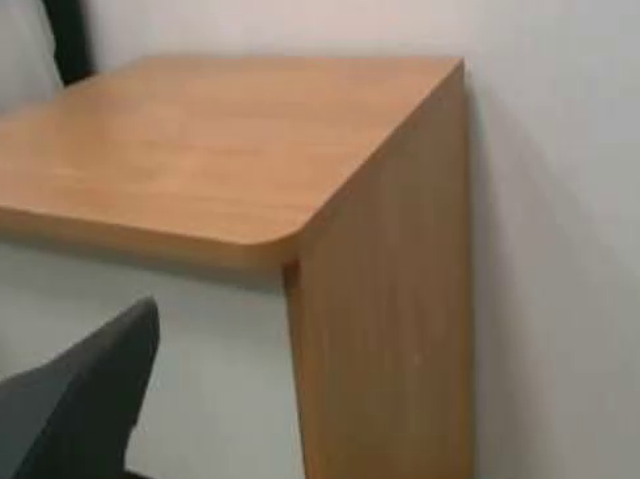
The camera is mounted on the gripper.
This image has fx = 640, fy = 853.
Measured from the camera, the surface at (110, 53) sits behind the surface at (183, 101) by 230 millimeters.
Along the optical axis, the surface at (567, 453) is offset behind the surface at (452, 33) by 96 millimeters.
The estimated depth of the surface at (436, 361) from the camera is 602 millimeters.
The distance from the camera to the surface at (374, 110) is 506 millimeters.
The distance between the lens and the surface at (250, 292) is 378 millimeters.
The surface at (374, 110) and the surface at (436, 361) sit about 203 millimeters from each other.
As the crow flies, the surface at (250, 292) to the surface at (452, 33) is 339 millimeters.
